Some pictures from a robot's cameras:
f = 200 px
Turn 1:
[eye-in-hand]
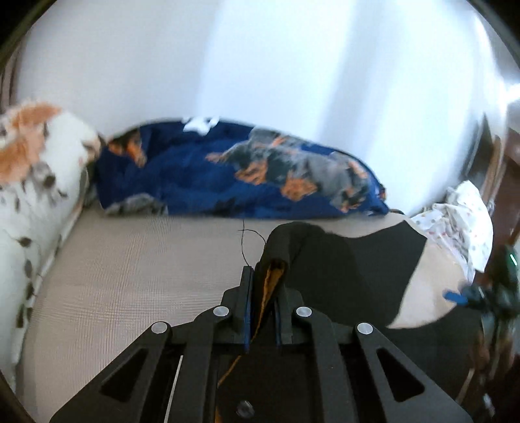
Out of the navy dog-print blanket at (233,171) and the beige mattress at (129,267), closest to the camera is the beige mattress.
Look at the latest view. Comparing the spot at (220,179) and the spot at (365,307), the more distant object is the spot at (220,179).
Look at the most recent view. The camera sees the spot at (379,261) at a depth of 39.1cm.
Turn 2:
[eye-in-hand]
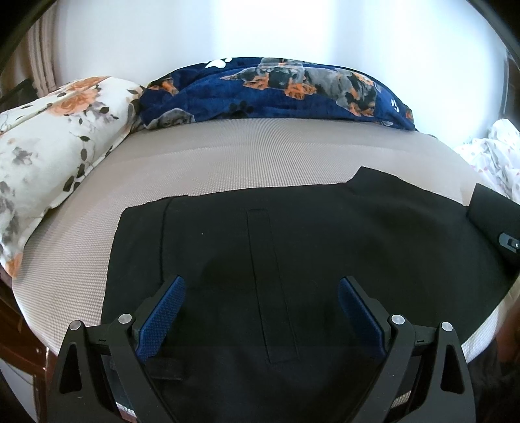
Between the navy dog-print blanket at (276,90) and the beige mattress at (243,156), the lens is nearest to the beige mattress.
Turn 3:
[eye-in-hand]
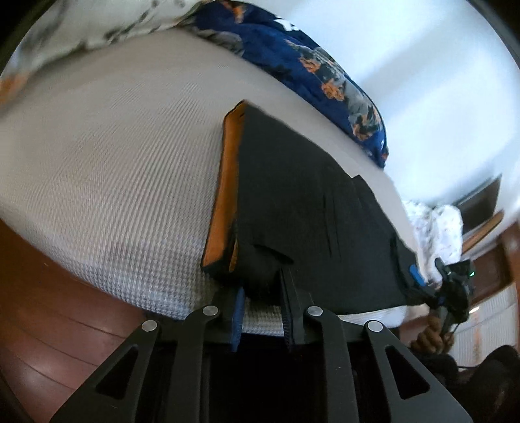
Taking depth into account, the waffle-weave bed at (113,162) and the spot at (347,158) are 50.6cm apart.
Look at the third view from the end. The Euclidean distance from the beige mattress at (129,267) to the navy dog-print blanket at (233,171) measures 25.7cm.
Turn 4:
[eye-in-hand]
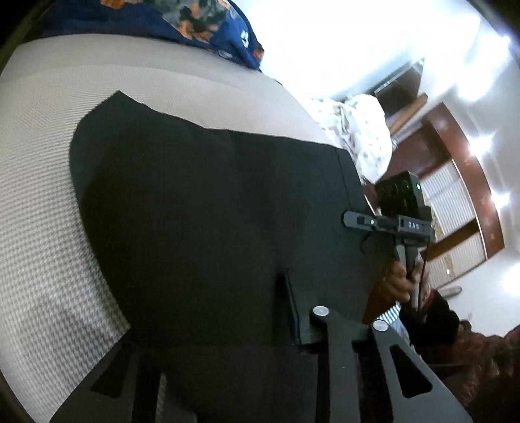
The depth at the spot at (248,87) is 35.8cm.
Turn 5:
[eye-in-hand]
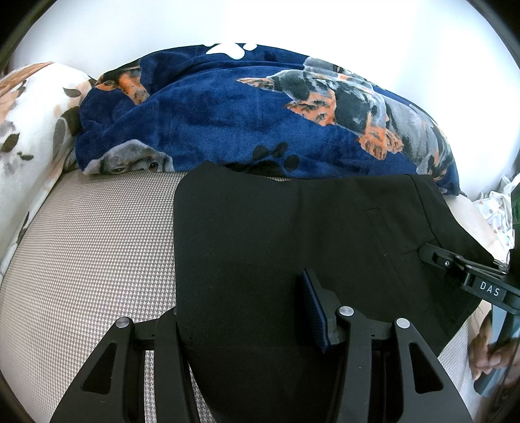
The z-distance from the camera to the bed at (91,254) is 12.8cm.
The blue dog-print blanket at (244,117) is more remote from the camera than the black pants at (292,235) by 5.0cm.
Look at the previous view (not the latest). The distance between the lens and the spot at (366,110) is 94.3cm.
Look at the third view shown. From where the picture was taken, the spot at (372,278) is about 24.9cm away.
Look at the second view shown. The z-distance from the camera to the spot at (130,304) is 10.3cm.
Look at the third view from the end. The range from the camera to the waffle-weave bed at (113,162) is 12.0cm.
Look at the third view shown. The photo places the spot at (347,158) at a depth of 47.5cm.
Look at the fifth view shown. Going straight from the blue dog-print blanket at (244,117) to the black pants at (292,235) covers 13.6cm.
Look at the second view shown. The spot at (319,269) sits 13.7cm from the camera.
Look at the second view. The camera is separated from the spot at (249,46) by 45.2cm.
